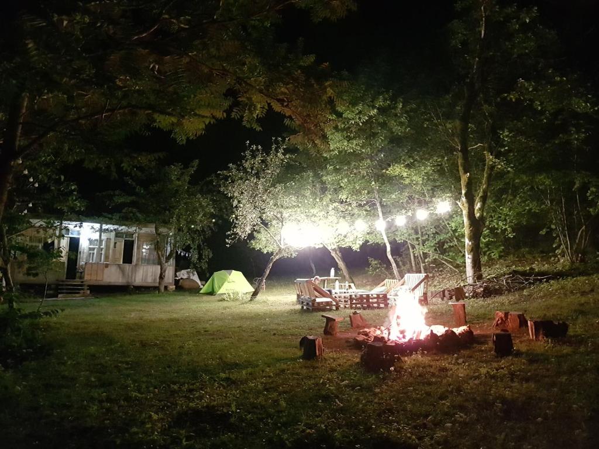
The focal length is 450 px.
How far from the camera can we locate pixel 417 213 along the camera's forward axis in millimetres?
15812

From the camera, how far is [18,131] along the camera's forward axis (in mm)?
5418

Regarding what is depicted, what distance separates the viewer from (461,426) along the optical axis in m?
4.08

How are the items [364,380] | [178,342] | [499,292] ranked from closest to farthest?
[364,380] → [178,342] → [499,292]

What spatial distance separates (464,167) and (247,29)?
426 inches

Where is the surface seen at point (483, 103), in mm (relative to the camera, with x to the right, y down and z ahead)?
(5904, -3877, 14516)

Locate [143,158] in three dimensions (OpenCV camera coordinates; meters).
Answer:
(-2.22, -0.93, 6.41)

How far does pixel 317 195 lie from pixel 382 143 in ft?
11.2

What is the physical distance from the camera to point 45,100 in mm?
5535

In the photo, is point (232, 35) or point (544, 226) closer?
point (232, 35)

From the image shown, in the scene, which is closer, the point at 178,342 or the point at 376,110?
the point at 178,342

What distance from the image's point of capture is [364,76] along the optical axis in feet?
51.5

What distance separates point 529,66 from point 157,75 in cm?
1257

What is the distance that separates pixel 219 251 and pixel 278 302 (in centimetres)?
1572

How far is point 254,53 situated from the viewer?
16.0ft

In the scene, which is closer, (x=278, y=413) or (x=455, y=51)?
(x=278, y=413)

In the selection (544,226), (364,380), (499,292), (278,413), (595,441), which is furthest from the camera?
(544,226)

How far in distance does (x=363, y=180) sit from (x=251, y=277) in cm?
1621

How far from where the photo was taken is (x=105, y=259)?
22.7 m

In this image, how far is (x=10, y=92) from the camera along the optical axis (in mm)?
3342

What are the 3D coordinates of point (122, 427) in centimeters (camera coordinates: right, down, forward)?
(-175, 201, 446)

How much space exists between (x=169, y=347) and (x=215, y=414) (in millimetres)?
3721

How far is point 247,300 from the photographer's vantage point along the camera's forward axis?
17.2 metres
